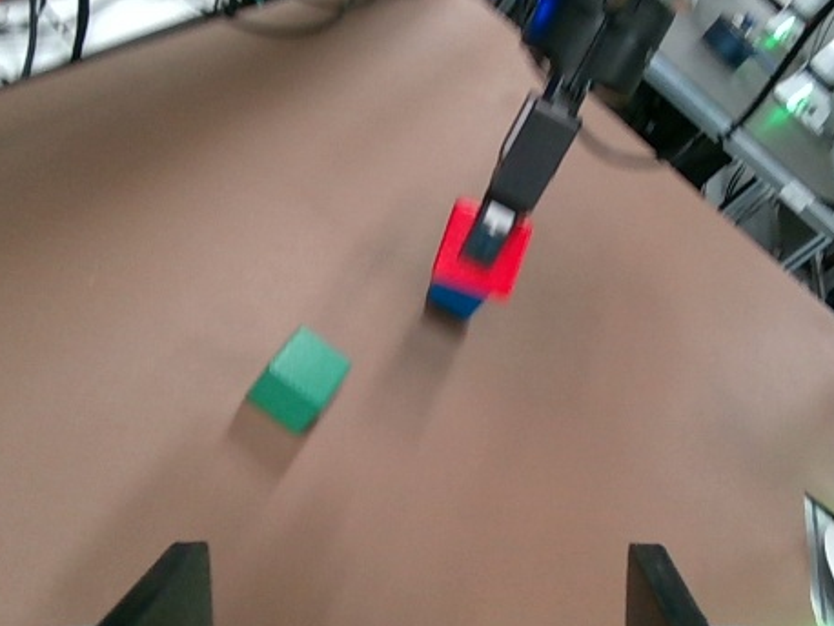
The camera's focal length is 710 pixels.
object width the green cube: 49 millimeters
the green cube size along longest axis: 68 millimeters
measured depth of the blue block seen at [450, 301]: 701 millimeters
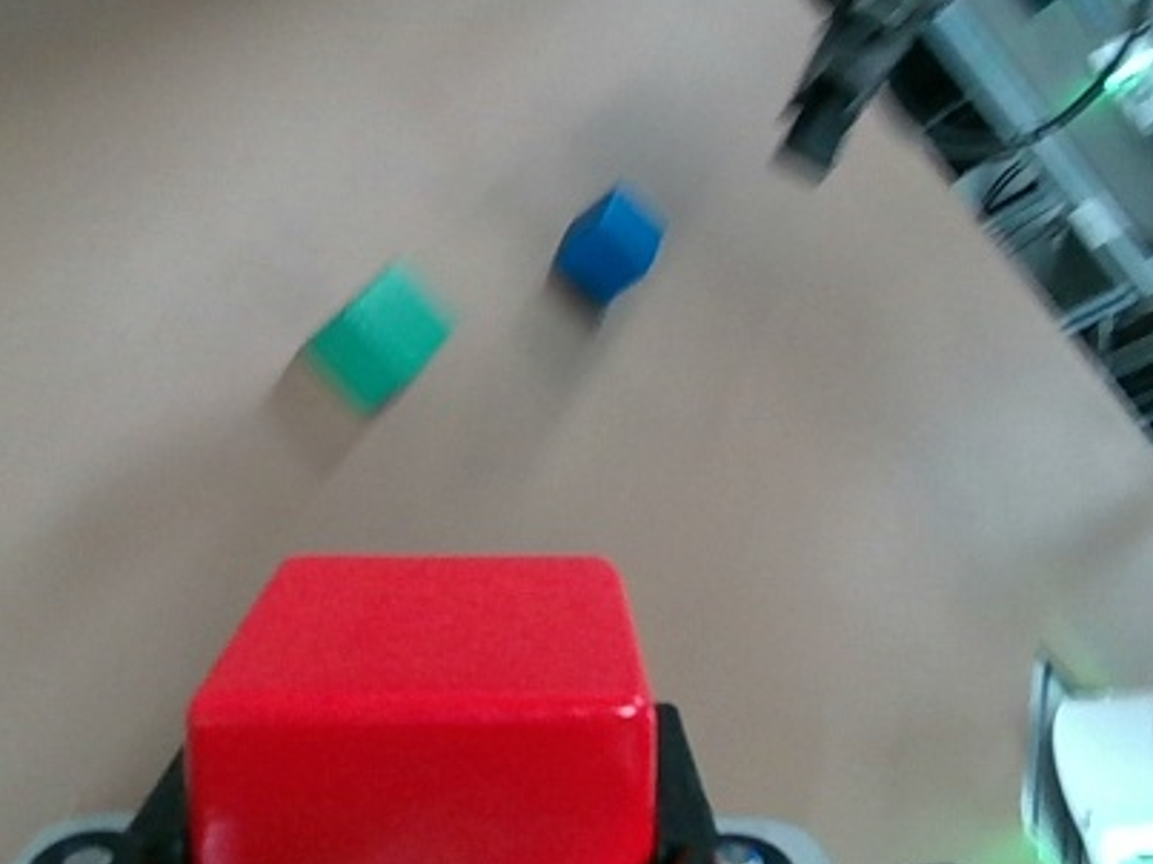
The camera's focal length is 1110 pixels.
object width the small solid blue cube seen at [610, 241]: 75 millimeters
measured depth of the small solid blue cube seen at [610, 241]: 730 millimeters
